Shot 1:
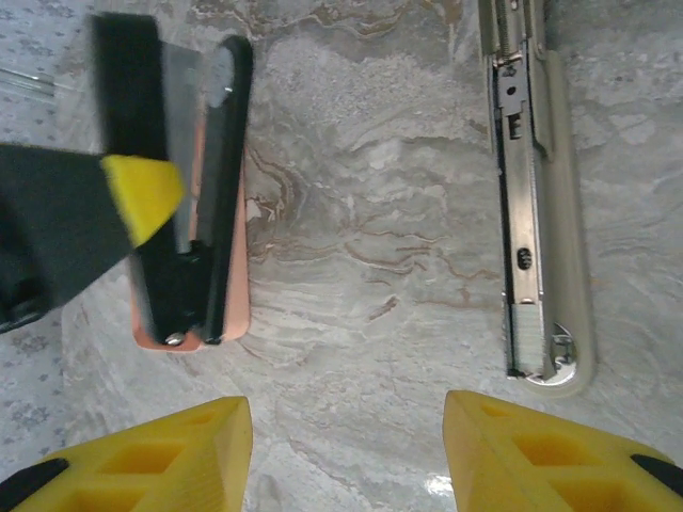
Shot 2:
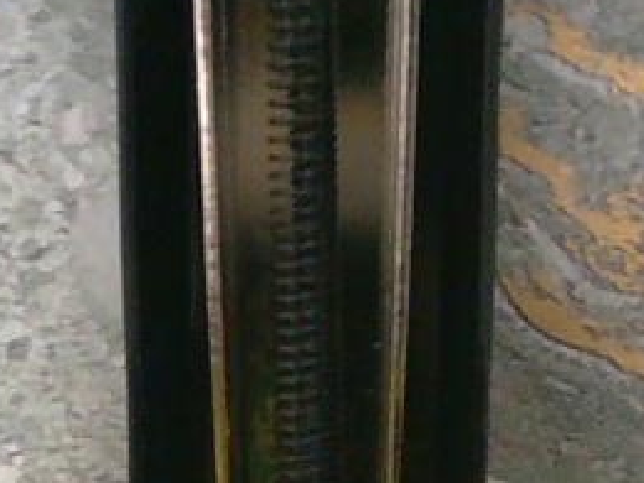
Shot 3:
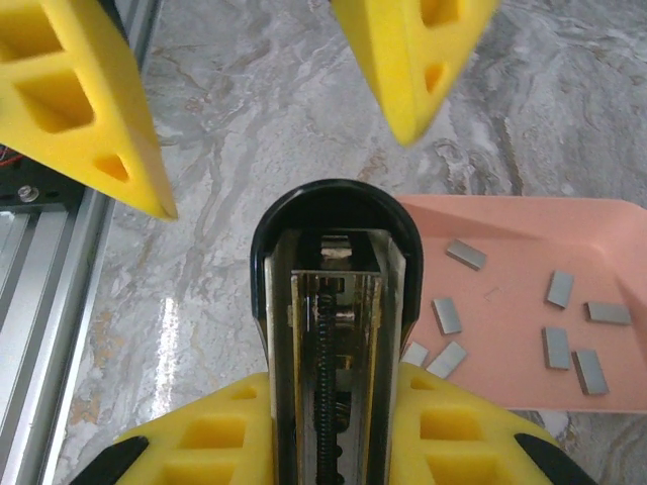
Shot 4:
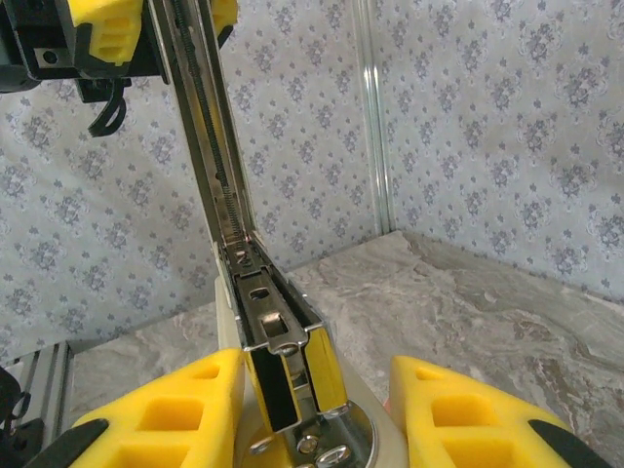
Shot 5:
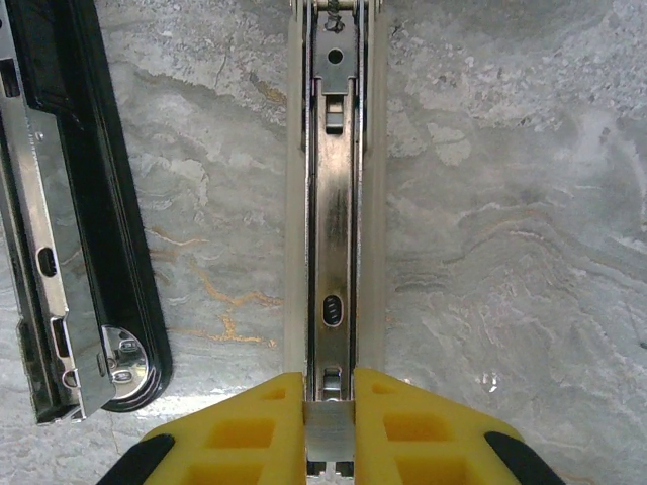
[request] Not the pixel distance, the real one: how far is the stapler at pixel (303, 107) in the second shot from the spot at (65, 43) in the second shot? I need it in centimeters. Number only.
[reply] 3.6
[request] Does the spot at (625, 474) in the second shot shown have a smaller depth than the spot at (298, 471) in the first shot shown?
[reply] yes
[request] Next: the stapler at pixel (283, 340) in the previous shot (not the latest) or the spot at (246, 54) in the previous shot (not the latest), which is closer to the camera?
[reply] stapler at pixel (283, 340) in the previous shot (not the latest)
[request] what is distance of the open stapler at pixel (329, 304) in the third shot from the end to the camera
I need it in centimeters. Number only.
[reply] 6.1
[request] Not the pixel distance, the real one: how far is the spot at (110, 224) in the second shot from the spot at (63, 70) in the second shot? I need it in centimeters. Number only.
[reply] 1.4
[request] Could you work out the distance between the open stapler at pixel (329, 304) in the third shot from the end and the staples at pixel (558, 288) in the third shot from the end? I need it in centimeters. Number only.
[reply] 26.0
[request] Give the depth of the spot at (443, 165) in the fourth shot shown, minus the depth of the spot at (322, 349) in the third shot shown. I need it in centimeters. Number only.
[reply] 70.3
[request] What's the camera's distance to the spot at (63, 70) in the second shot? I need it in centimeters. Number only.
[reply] 8.6
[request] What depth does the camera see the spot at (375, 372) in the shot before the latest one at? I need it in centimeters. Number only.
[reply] 48.5
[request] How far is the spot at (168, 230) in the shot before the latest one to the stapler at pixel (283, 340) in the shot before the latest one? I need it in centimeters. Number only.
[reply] 71.2
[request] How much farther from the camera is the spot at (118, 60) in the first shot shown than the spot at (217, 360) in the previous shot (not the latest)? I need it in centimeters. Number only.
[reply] 8.6
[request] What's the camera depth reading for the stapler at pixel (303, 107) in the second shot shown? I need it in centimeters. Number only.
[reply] 5.7
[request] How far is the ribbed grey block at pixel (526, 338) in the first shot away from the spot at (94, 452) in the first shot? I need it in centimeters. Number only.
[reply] 15.0
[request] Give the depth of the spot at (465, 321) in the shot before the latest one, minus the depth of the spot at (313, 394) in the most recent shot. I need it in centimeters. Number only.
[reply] 43.9
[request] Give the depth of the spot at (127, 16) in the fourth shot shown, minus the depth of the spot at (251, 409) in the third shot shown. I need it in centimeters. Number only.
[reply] 7.9
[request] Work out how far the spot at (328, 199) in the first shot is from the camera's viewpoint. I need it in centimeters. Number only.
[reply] 28.0
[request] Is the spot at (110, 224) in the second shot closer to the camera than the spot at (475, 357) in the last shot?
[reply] yes
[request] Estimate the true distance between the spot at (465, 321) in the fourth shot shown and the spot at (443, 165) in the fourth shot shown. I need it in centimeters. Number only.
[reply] 34.3
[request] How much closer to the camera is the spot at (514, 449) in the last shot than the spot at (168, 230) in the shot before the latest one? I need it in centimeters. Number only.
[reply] 66.9
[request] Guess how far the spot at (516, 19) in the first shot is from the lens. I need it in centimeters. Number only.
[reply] 17.4
